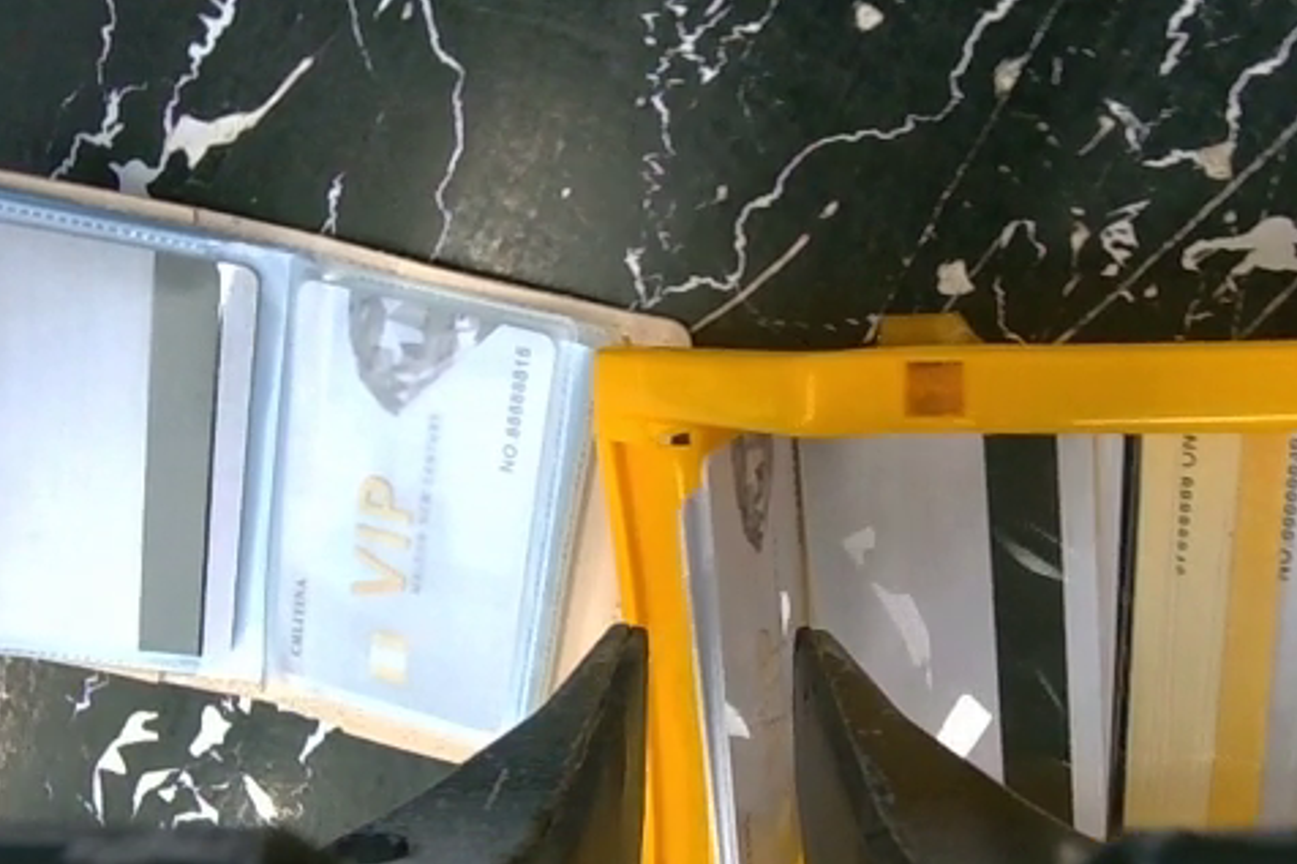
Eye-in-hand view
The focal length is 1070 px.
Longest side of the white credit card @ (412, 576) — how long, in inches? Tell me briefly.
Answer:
Estimated 3.4 in.
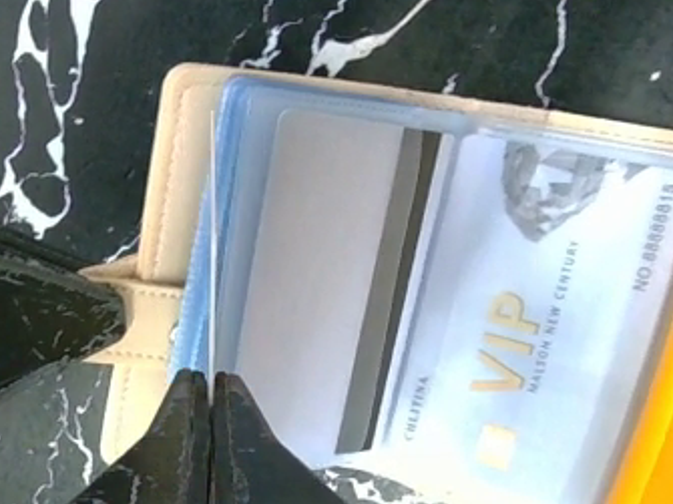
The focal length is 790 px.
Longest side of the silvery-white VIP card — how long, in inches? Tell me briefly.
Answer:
Estimated 3.4 in.
